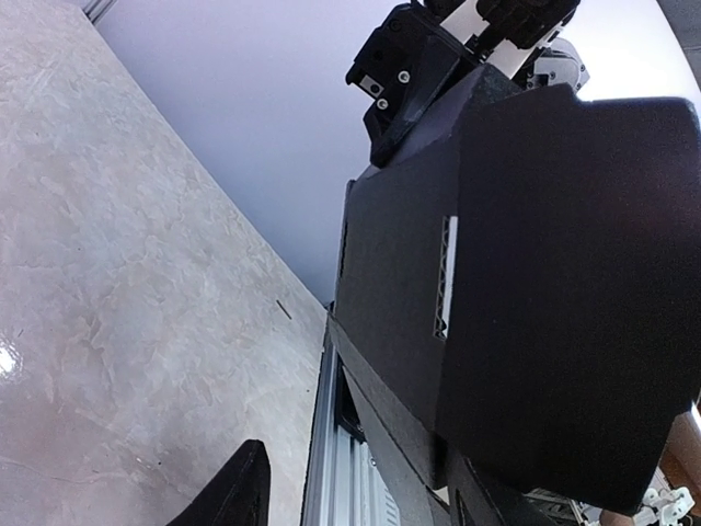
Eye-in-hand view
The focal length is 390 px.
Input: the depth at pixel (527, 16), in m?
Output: Maybe 0.142 m.
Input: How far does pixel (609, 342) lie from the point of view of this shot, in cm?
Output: Roughly 6.1 cm.
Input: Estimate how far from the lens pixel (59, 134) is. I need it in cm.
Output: Pixel (59, 134) sits about 28.4 cm away.
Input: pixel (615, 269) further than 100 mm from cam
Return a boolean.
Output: false
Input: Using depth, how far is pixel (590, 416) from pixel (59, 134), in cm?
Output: It comes to 42.4 cm.
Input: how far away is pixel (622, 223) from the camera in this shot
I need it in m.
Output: I'd estimate 0.060 m.
